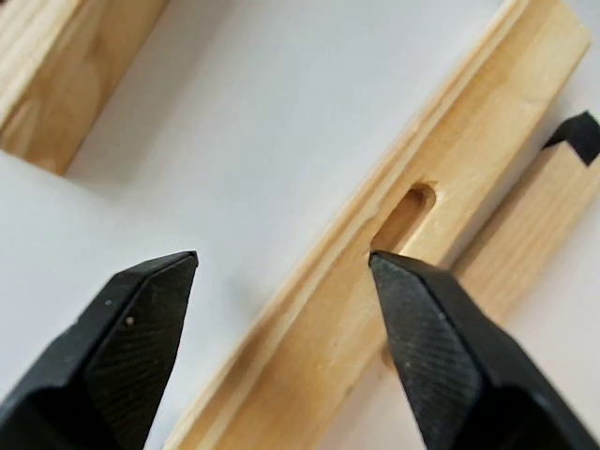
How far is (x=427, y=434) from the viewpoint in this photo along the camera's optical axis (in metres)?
0.066

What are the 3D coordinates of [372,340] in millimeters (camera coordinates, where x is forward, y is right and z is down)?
(105, 29, 37)

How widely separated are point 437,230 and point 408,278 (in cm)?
4.8

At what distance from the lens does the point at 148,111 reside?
11.1cm

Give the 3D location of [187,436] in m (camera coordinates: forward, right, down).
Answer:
(0.096, -0.035, 0.066)

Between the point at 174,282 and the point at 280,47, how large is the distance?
10.3cm

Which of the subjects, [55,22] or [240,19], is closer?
[55,22]

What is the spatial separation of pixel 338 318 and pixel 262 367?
0.032 m

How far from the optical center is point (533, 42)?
0.118 metres

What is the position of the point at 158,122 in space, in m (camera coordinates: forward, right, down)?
(0.112, -0.052, -0.047)

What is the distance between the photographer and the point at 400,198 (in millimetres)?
109

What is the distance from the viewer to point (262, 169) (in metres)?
0.117

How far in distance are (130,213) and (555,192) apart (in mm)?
175

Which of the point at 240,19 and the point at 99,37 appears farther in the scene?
the point at 240,19

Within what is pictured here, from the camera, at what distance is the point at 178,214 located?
112 millimetres

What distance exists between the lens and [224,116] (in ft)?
0.377

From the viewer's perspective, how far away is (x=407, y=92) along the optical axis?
0.124 meters

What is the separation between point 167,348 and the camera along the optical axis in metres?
0.080

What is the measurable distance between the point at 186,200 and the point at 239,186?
22 millimetres

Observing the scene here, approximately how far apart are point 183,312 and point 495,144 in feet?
0.438

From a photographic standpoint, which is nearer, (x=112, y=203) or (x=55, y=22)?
(x=55, y=22)
